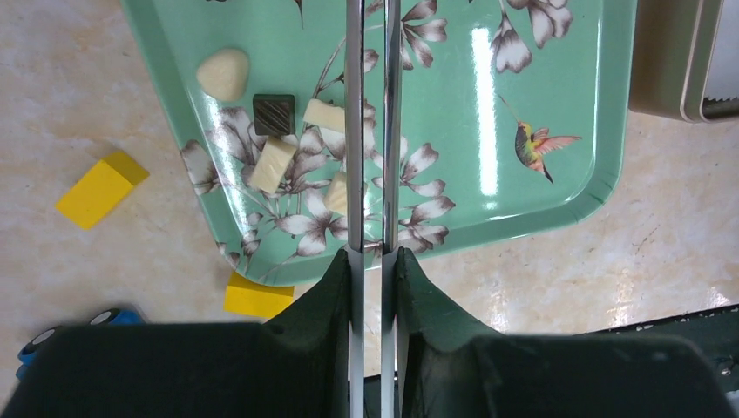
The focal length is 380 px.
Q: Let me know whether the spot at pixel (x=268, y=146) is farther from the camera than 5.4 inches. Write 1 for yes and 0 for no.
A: 1
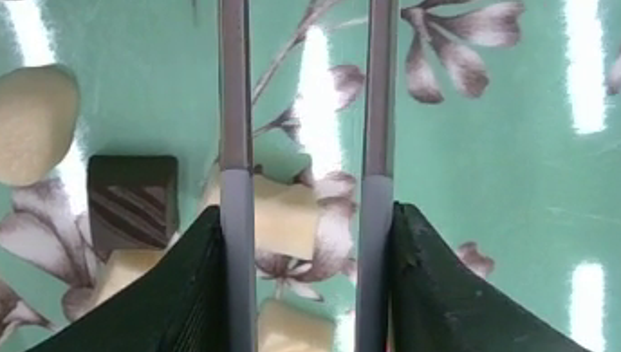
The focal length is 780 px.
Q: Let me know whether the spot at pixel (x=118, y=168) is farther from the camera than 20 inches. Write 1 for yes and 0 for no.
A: 0
